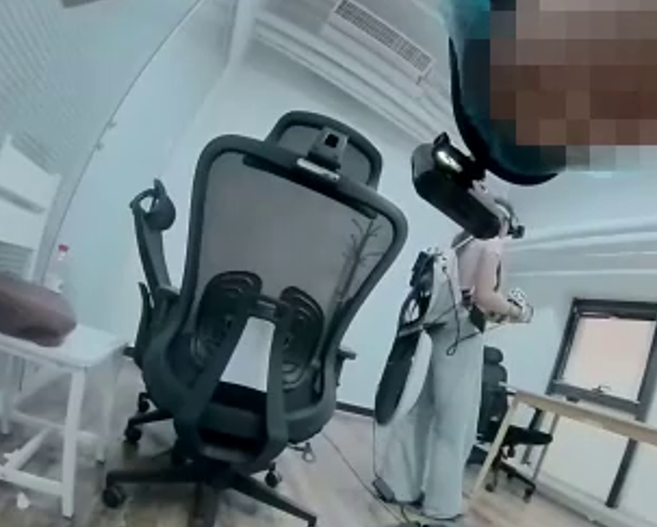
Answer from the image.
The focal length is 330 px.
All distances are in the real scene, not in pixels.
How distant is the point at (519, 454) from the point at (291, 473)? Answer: ~2.30 m.
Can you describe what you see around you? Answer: I'm in a tilted view of a bright room with pale walls and a wood-look floor. A mesh-backed swivel chair is in front of me, and a person wearing some equipment stands to its right near a table. There is a white stool at the left, and part of the view at the top right is pixelated.
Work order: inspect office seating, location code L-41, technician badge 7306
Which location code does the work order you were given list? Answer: The location code on the work order is L-41.
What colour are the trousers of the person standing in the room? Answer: Pale blue.
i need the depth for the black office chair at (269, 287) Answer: ~0.84 m.
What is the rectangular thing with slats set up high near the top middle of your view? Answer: It looks like an air vent or air conditioning grille.
